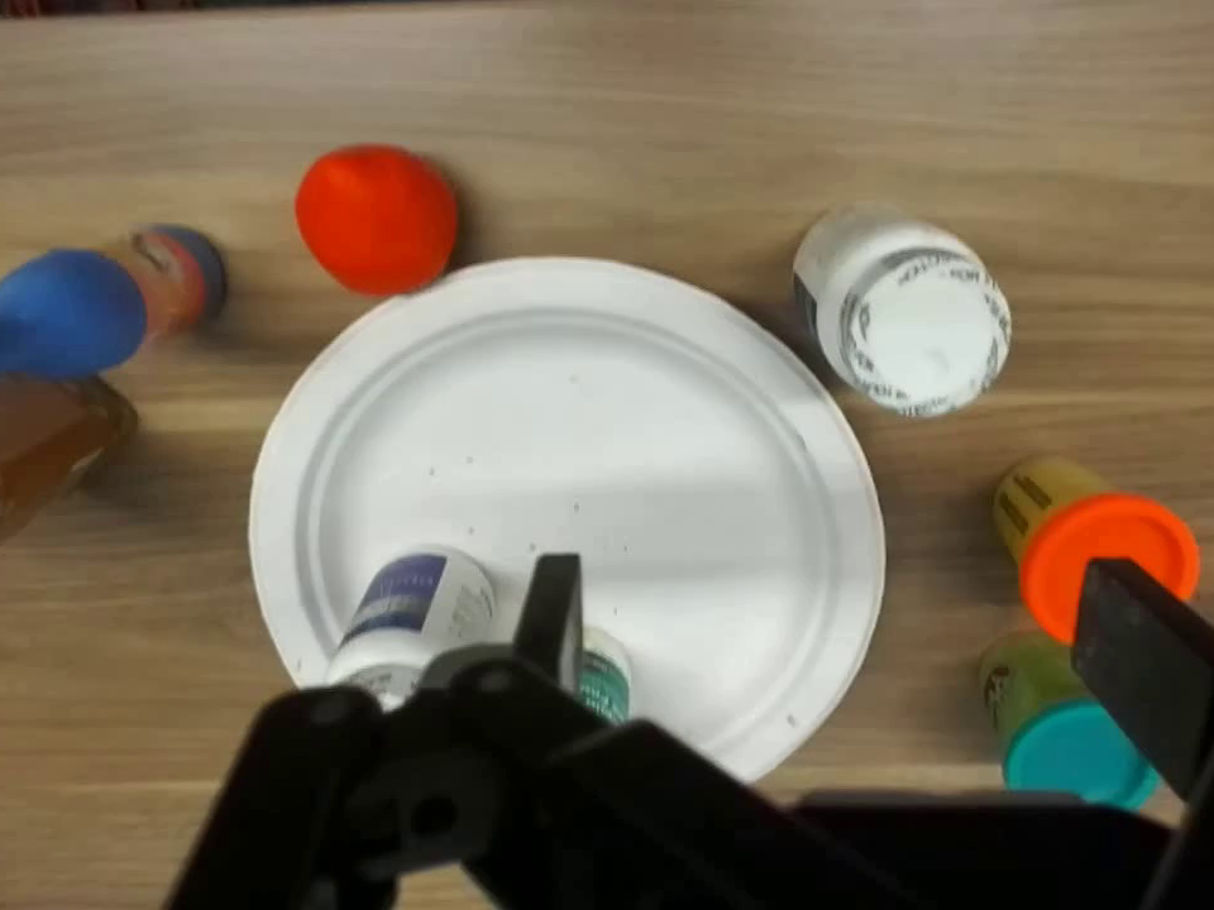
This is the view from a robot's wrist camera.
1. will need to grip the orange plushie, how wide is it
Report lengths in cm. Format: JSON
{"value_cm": 4.6}
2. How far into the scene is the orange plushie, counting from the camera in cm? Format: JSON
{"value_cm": 25.8}
